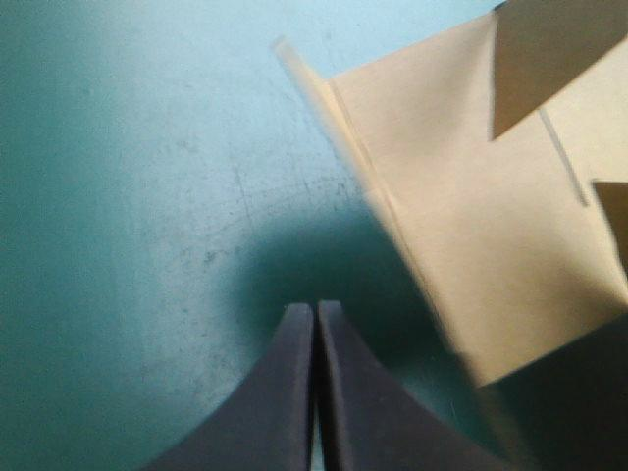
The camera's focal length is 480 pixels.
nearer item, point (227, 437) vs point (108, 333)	Point (227, 437)
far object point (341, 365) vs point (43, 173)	Point (43, 173)
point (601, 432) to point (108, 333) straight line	33.6 centimetres
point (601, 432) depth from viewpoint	34.3 centimetres
